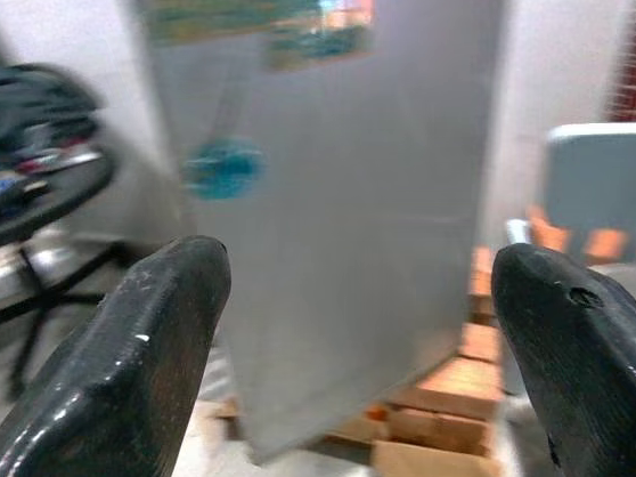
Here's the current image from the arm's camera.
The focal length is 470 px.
i need the depth for the surface at (352, 66)
Roughly is fine. -> Seen from the camera, the surface at (352, 66) lies at a depth of 45 centimetres.
How far is the surface at (282, 22) from me, looking through this camera? Roughly is fine. -> The distance from the camera to the surface at (282, 22) is 39 centimetres.
Depth to the surface at (578, 451), please. Roughly is fine. -> Relative to the camera, the surface at (578, 451) sits at a depth of 7 centimetres.
What's the depth of the surface at (518, 330) in this frame? Roughly is fine. -> Seen from the camera, the surface at (518, 330) lies at a depth of 9 centimetres.
If I'm looking through this camera, how far away is the surface at (446, 410)? Roughly is fine. -> Relative to the camera, the surface at (446, 410) sits at a depth of 86 centimetres.
How much distance separates the camera from the surface at (491, 406)? Roughly is fine. -> Judging by eye, the surface at (491, 406) is 84 centimetres from the camera.
What depth does the camera see the surface at (165, 310) at? Roughly is fine. -> Relative to the camera, the surface at (165, 310) sits at a depth of 7 centimetres.
